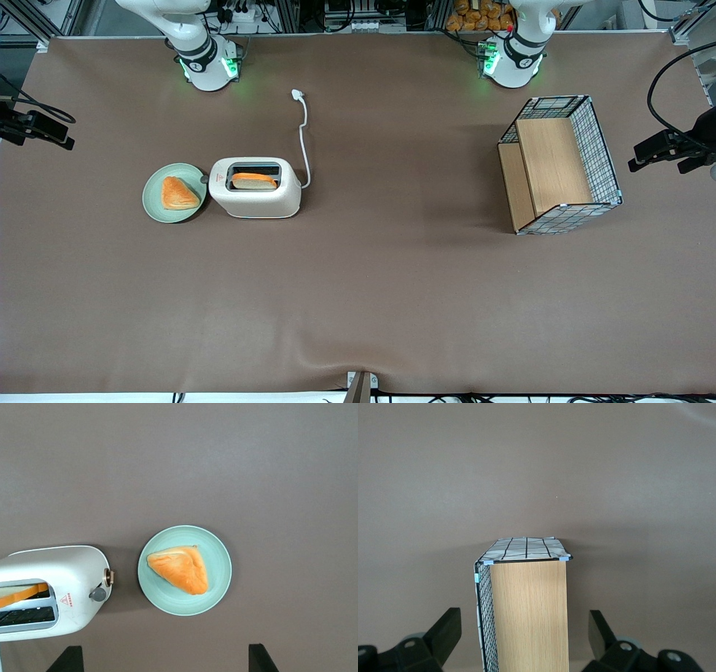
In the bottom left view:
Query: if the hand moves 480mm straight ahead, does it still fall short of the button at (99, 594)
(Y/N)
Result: N.
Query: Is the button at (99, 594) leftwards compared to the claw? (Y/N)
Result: Y.
